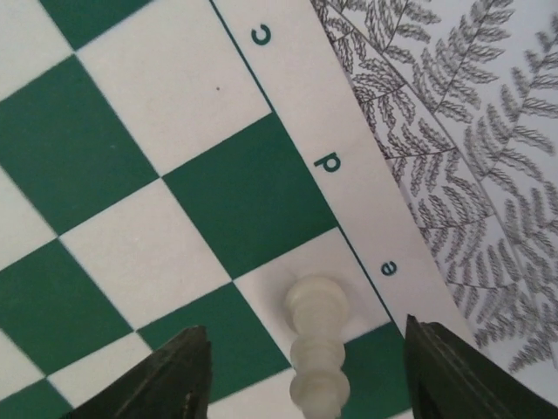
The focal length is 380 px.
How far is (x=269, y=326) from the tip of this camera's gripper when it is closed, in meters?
0.03

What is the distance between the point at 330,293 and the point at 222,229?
0.122 feet

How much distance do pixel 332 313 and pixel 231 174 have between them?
0.05m

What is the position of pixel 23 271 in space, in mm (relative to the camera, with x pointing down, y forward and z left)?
(19, 119, 77)

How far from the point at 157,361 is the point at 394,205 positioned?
0.07 meters

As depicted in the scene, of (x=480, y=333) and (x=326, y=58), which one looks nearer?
(x=326, y=58)

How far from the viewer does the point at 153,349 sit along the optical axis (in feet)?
0.41

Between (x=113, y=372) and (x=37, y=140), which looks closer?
(x=37, y=140)

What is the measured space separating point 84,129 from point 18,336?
73mm

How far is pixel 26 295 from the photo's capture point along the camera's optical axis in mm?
121

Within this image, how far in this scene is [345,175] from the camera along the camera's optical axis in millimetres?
105

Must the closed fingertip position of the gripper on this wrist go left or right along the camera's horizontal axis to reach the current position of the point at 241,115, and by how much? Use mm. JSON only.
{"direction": "left", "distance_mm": 19}

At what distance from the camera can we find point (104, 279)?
11.8 centimetres

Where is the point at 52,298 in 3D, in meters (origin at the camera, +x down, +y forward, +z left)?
(0.028, 0.121, 0.070)

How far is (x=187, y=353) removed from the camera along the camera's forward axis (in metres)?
0.08

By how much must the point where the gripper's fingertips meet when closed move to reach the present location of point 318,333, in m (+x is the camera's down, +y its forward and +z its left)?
(-0.002, 0.005, -0.001)

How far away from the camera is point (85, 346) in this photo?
0.13 meters

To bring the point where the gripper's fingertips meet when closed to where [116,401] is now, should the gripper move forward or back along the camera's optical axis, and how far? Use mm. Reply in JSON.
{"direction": "back", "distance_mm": 34}

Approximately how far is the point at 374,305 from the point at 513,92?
0.239ft

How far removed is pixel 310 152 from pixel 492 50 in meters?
0.06

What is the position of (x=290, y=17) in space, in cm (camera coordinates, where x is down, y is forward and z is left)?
(-4.8, 9.4, -0.3)

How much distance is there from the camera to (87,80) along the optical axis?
0.10 m

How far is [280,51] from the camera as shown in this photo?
9.6 cm

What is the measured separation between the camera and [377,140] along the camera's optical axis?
0.10 meters
